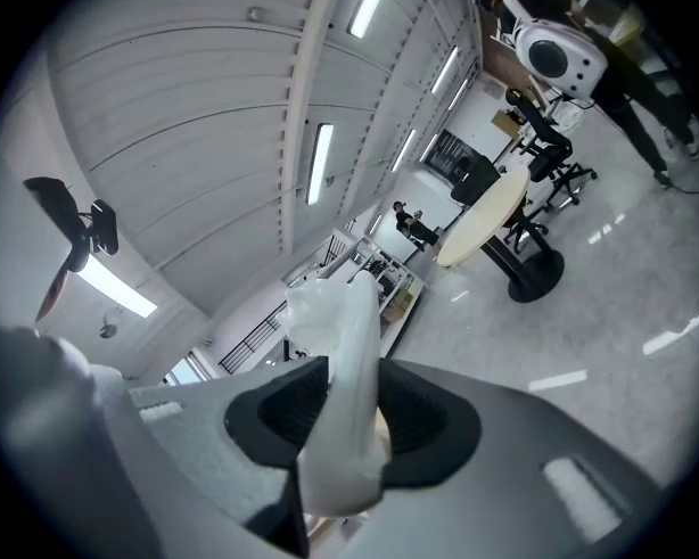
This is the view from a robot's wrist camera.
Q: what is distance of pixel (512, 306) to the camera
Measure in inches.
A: 41.5
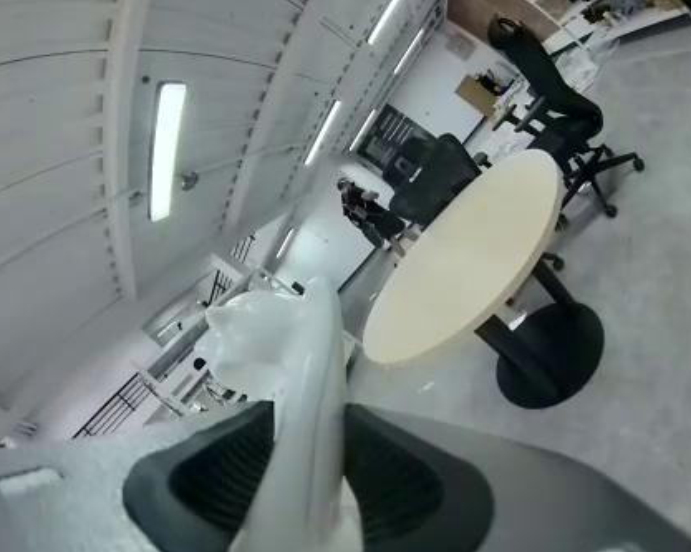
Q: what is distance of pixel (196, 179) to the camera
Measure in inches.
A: 72.4
